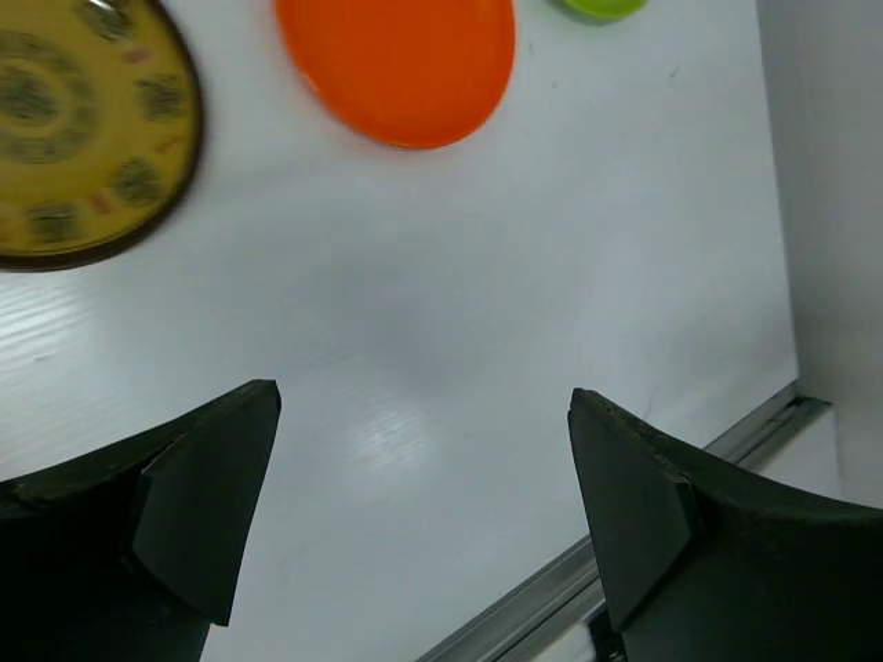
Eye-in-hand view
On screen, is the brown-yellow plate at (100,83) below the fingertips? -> No.
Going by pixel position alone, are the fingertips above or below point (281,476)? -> In the shot, the fingertips are above point (281,476).
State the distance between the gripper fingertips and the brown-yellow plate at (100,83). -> Looks like 22.1 centimetres.
